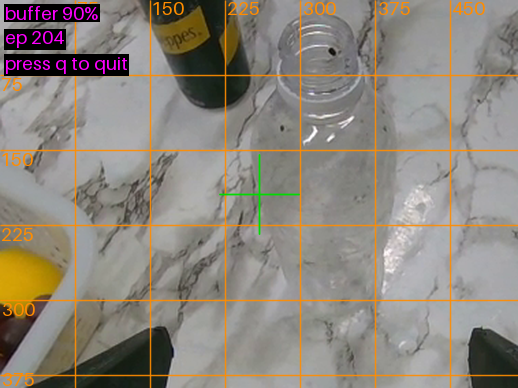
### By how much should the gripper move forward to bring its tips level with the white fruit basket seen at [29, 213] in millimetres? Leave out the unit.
128

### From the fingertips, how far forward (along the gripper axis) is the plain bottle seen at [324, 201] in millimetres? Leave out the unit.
84

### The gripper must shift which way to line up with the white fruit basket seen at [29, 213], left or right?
left

